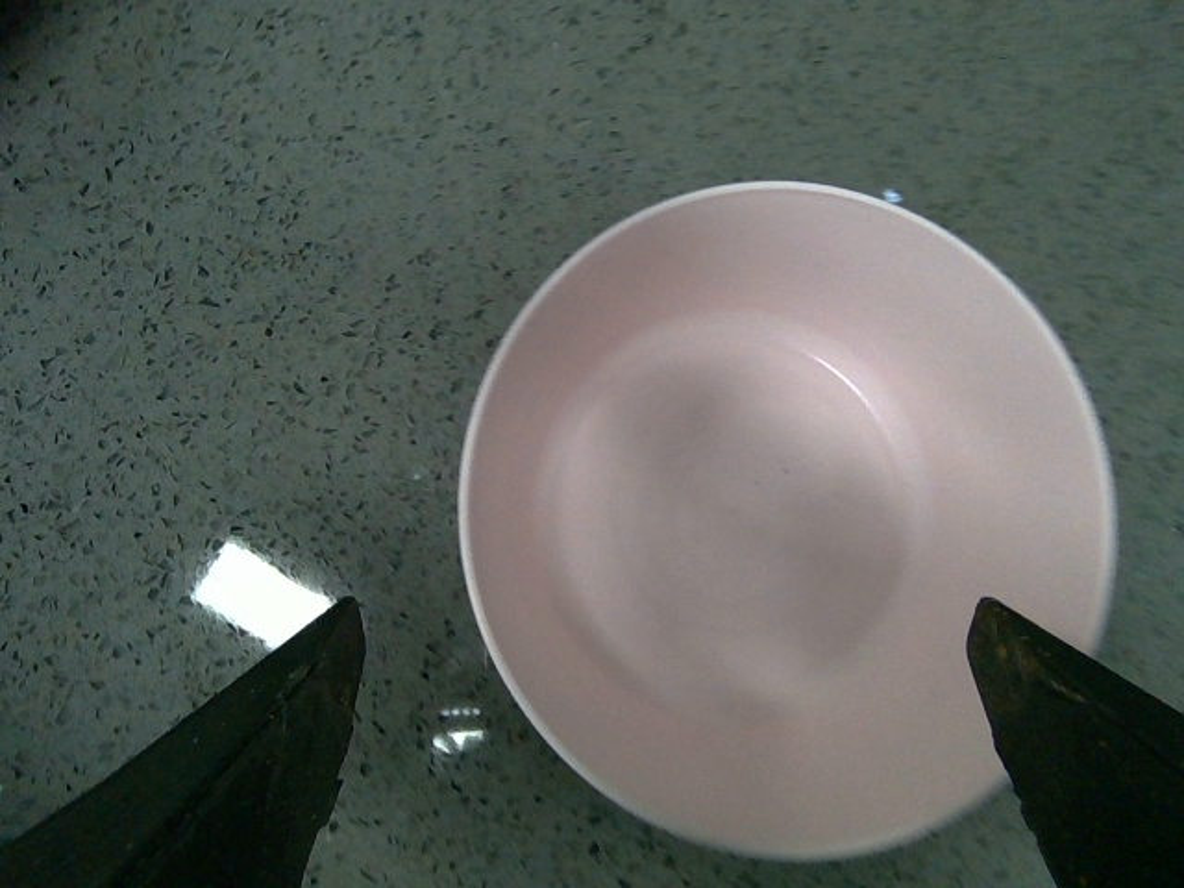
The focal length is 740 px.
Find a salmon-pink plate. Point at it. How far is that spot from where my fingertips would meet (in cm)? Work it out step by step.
Where the fingertips would meet: at (650, 618), depth ≈ 10.0 cm
Salmon-pink plate: at (779, 430), depth ≈ 17.3 cm
Forward = object depth − fingertip depth = 17.3 − 10.0 = 7.3 cm
Right of the fingertips ≈ 3.6 cm
Down from the fingertips ≈ -2.8 cm
Total distance = √(forward² + right² + down²) = √(7.3² + 3.6² + (-2.8)²) = 8.6 cm
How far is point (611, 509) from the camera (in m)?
0.168
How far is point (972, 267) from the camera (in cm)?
13.7
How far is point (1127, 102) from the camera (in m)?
0.195
